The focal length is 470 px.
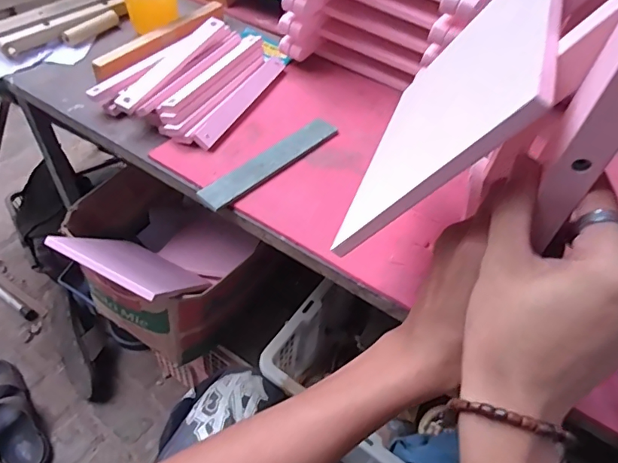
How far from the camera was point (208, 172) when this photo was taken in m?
0.452

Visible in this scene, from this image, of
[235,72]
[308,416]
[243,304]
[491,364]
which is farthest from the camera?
[243,304]

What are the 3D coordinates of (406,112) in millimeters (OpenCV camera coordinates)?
(84, -105, 415)

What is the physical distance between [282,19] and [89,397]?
0.854 m

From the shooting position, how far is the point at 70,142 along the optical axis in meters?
1.385

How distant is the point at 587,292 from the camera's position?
0.676 feet

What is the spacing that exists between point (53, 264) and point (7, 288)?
0.239 meters

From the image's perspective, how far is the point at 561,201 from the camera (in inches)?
9.30

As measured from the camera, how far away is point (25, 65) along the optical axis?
549mm

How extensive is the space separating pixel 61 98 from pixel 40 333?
75.6 centimetres

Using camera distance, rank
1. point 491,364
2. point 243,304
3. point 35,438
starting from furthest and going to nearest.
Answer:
1. point 35,438
2. point 243,304
3. point 491,364

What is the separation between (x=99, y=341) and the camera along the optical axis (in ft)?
3.317

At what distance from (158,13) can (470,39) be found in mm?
417

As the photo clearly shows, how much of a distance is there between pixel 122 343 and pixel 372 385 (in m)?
0.915

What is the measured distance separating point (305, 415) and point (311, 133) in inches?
11.89

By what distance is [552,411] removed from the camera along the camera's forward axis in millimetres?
221

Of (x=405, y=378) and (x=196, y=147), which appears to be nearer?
(x=405, y=378)

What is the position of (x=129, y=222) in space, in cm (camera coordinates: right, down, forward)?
(-29.9, -1.4, 75.5)

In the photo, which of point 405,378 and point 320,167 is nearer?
point 405,378

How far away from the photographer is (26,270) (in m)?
1.170

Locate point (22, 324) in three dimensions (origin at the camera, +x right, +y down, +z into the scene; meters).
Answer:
(-0.685, 0.222, 1.069)

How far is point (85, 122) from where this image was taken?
50.0 centimetres
